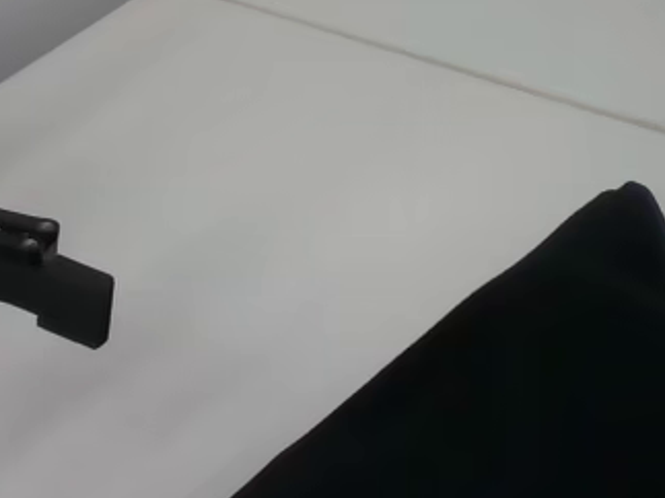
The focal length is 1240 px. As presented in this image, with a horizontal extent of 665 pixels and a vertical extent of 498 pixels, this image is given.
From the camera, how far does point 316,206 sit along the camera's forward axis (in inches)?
21.48

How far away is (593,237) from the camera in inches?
18.00

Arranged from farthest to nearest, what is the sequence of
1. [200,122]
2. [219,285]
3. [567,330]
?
[200,122]
[219,285]
[567,330]

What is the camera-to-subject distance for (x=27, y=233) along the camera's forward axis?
0.380 metres

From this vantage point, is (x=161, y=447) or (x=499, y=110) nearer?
(x=161, y=447)

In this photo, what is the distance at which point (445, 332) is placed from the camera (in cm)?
45.0

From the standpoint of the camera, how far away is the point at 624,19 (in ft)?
1.885

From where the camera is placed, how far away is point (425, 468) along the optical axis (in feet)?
1.337

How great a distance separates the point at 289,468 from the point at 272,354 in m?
0.062

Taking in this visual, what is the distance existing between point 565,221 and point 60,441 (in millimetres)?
210

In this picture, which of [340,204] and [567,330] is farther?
[340,204]

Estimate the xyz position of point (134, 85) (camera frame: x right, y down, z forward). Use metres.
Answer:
(-0.111, -0.092, 0.700)

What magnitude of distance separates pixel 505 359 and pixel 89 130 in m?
0.328

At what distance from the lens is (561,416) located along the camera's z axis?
1.324 ft

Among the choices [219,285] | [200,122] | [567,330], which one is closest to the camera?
[567,330]

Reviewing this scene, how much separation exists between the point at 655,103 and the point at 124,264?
0.794ft

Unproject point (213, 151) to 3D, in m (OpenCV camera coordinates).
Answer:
(-0.059, -0.048, 0.613)

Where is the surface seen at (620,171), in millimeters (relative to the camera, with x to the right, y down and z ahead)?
(114, -31, 491)

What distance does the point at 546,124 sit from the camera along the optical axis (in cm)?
53.3

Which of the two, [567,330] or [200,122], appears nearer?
[567,330]

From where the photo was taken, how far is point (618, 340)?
0.420 meters

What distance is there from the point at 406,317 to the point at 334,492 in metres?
0.083

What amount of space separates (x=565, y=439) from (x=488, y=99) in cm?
20.9
